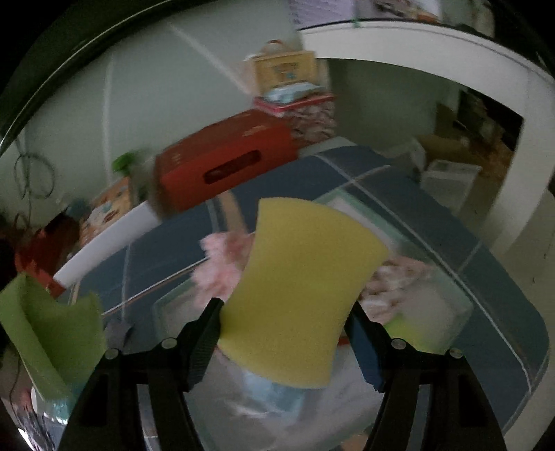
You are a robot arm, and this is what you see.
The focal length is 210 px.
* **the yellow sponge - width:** 5.9 centimeters
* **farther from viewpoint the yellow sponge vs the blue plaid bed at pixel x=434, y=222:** The blue plaid bed
